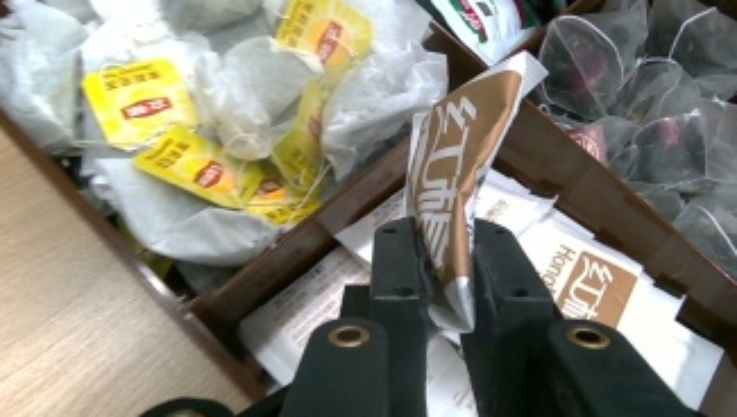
Q1. Which is the closer of the two, the spot at [418, 411] or the spot at [540, 146]?
A1. The spot at [418, 411].

Q2. I need the actual distance from the spot at [409, 16] to the spot at [418, 411], not the on-screen one. I need it in centimeters.
A2. Approximately 14 cm.

Q3. What distance is the spot at [44, 370] from the camera at, in centimeters?
A3. Approximately 15 cm.

Q4. the spot at [94, 184] vs the spot at [409, 16], which is further away
A4. The spot at [409, 16].

